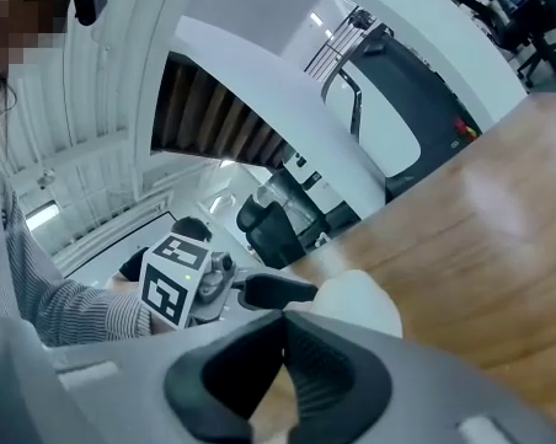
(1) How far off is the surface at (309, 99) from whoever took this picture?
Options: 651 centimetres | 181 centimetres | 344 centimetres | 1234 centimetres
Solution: 181 centimetres
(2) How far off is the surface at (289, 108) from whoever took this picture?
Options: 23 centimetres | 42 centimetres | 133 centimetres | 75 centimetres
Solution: 133 centimetres
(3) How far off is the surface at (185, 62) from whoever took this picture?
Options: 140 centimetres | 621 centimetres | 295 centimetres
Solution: 140 centimetres
